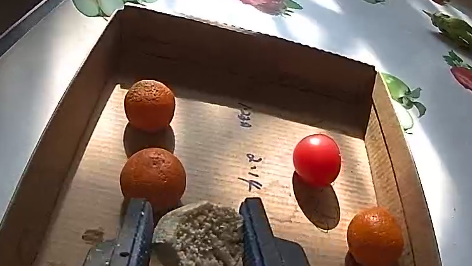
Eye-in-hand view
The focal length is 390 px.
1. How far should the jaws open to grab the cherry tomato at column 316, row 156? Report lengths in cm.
Best guess: 2.9 centimeters.
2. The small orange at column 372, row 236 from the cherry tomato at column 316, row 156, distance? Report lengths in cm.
Approximately 5.8 centimeters.
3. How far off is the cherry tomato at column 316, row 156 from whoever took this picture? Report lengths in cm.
21.9 centimeters or so.
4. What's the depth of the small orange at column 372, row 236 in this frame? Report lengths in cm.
The small orange at column 372, row 236 sits about 18.2 centimeters away.
